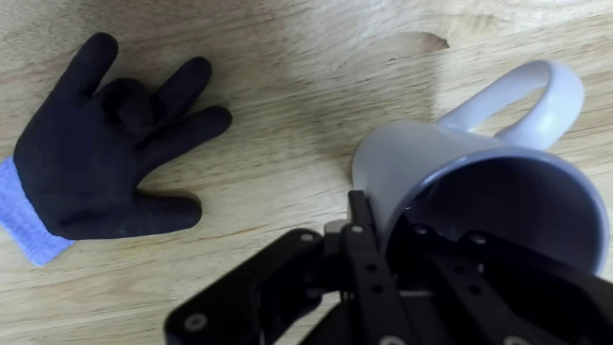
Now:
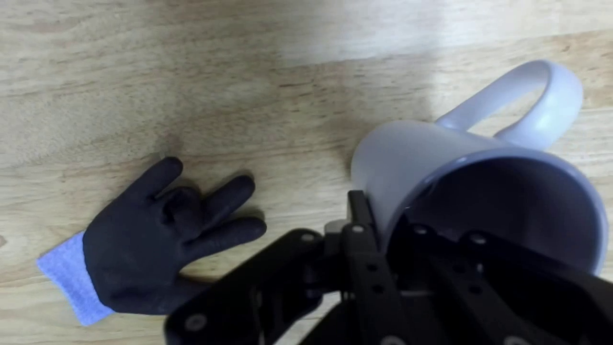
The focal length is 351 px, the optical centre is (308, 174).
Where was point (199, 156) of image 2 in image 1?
[140, 42]
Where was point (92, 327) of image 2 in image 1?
[48, 268]
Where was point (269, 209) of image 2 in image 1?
[234, 99]
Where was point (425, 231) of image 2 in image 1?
on the gripper
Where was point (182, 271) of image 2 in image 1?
[141, 186]
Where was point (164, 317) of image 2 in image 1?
[130, 245]
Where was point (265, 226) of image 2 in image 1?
[231, 118]
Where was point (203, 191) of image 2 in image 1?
[151, 85]
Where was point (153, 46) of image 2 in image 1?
out of view
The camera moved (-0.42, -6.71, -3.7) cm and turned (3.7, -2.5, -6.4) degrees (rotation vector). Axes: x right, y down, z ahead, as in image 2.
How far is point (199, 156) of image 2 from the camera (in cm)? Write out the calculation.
In image 1: (140, 42)
Lens distortion: small
Without the rotation = (140, 42) rotated by (-3.7, 2.5, 6.4) degrees = (176, 53)
Disparity in y = 53 - 156 = -103 px
Pixels from centre = 53 - 174 = -121 px
Depth = (focal length · move down - pixels from centre · move ahead) / disparity = (351 · (-6.71) - (-121) · (-3.7)) / (-103) = (-2355.21 - 447.7) / (-103) = -2802.91 / (-103) = 27.2 cm
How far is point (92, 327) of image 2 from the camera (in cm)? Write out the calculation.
In image 1: (48, 268)
Lens distortion: small
Without the rotation = (48, 268) rotated by (-3.7, 2.5, 6.4) degrees = (57, 261)
Disparity in y = 261 - 327 = -66 px
Pixels from centre = 261 - 174 = 87 px
Depth = (focal length · move down - pixels from centre · move ahead) / disparity = (351 · (-6.71) - 87 · (-3.7)) / (-66) = (-2355.21 - (-321.9)) / (-66) = -2033.31 / (-66) = 30.8 cm
